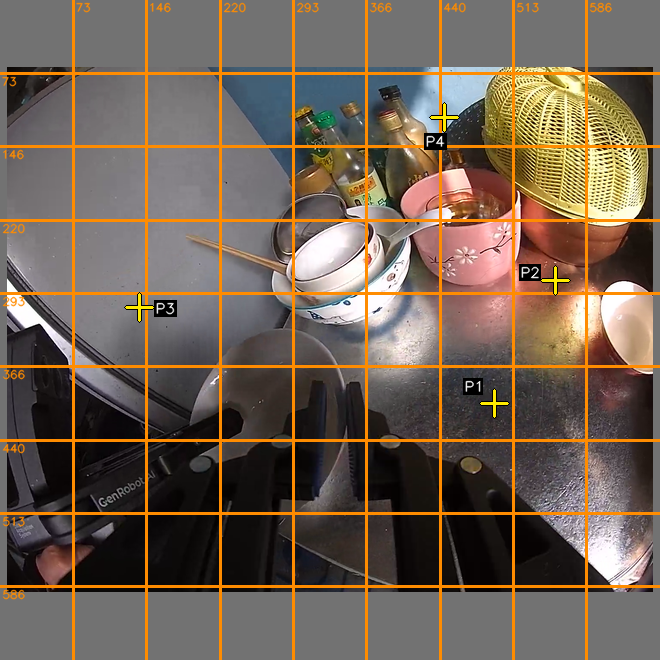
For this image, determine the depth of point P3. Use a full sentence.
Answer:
The distance between the lens and point P3 is 287 millimeters.
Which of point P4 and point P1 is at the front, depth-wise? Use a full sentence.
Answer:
Of point P1 and point P4, the one nearer the lens is point P1.
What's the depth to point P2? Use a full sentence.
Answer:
Relative to the camera, point P2 sits at a depth of 243 millimeters.
